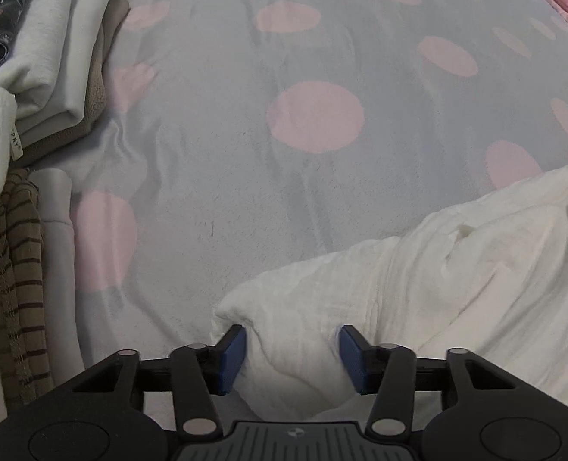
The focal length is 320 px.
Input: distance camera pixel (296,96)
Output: 24.0 cm
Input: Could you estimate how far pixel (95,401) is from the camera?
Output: 6.2 cm
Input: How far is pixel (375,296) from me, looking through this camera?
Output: 15.9 cm
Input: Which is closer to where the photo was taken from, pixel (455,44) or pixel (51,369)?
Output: pixel (51,369)
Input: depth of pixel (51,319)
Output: 14.1 cm
